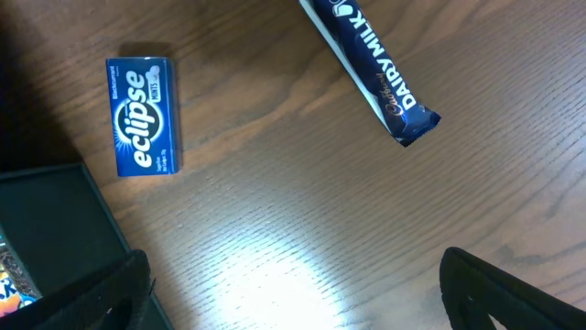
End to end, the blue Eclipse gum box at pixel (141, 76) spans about 0.08 m.
